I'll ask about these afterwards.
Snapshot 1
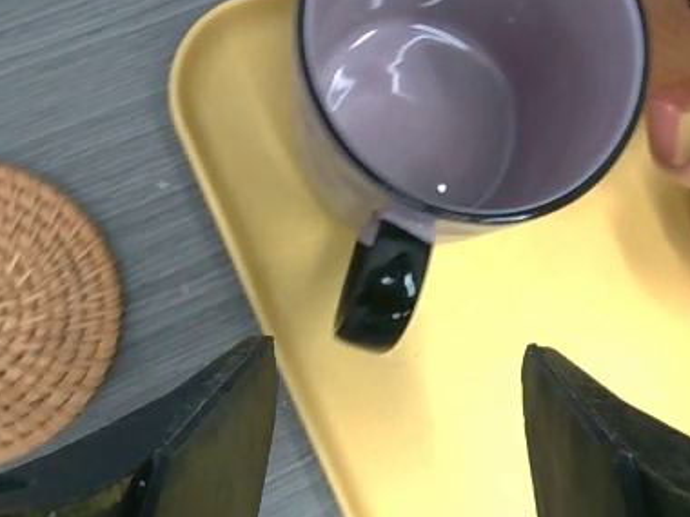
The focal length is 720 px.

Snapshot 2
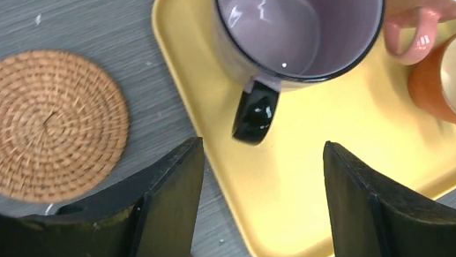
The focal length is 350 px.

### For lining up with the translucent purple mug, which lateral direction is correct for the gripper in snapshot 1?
Right

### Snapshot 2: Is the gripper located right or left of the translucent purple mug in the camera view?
Left

